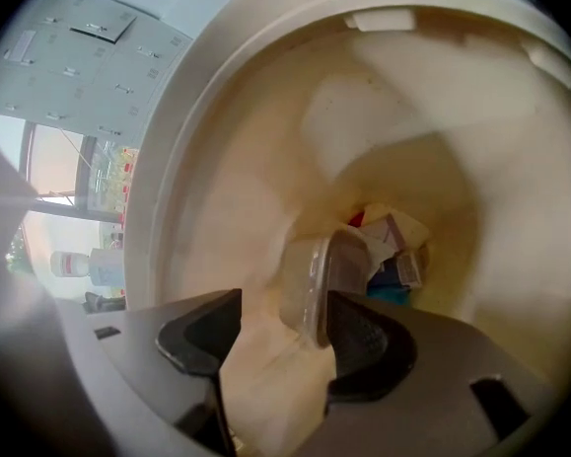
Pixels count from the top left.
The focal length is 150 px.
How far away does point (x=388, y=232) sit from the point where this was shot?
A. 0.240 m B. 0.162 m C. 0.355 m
A
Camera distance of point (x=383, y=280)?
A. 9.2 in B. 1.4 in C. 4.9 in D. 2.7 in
A
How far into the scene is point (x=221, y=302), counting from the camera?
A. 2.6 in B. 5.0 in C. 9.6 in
A
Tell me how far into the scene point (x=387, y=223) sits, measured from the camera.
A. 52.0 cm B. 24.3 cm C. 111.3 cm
B
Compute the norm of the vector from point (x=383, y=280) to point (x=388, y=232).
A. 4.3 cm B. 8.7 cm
B
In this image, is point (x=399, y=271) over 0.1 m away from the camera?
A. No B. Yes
B
